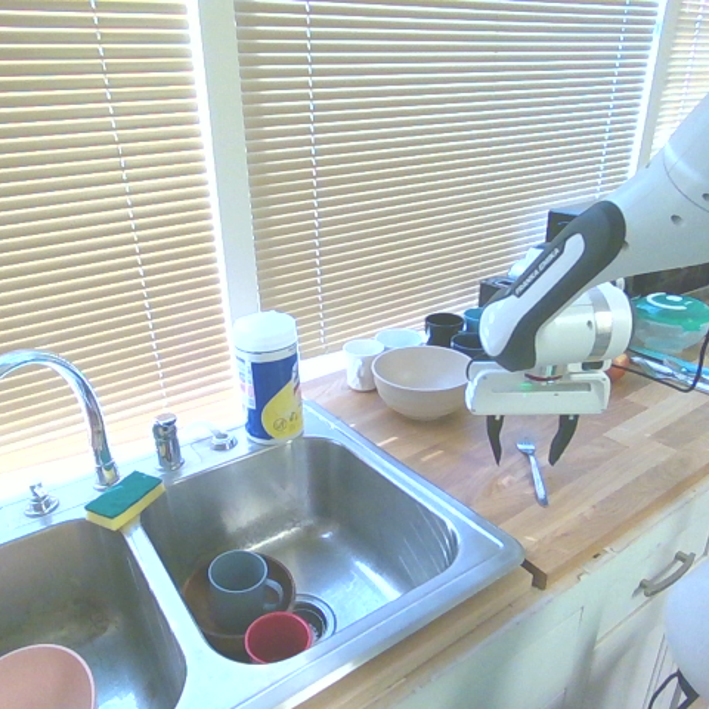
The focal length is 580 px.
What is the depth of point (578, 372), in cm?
80.1
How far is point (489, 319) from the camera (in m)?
0.69
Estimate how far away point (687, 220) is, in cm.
48.0
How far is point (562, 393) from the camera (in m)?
0.83
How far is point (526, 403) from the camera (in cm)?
84.5
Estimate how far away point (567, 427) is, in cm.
86.5
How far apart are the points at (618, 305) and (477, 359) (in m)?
0.21
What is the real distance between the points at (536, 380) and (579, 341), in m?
0.15
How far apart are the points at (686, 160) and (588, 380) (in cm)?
41.7
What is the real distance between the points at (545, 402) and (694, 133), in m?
0.46
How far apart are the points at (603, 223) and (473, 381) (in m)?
0.35
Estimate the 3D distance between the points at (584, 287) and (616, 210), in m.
0.08
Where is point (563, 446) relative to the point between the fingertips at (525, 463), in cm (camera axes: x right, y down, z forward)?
4.6, -3.0, -3.0
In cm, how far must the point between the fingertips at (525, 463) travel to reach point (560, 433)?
7.5
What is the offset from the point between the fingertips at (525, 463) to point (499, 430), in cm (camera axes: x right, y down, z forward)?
-5.1, -5.5, -3.5
